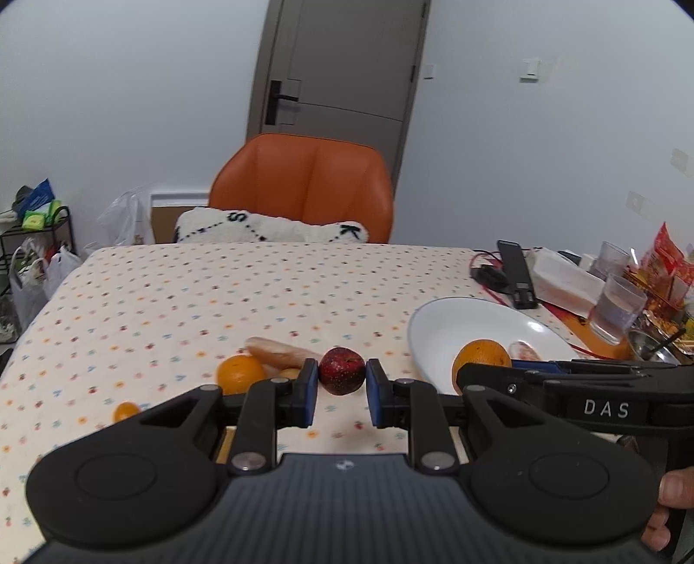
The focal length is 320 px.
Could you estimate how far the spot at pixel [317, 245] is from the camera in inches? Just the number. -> 20.9
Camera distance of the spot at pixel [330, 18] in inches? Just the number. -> 48.4
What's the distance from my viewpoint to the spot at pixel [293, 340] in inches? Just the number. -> 12.0
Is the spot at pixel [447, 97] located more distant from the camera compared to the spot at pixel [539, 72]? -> yes
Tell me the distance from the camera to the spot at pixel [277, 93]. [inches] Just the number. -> 54.3
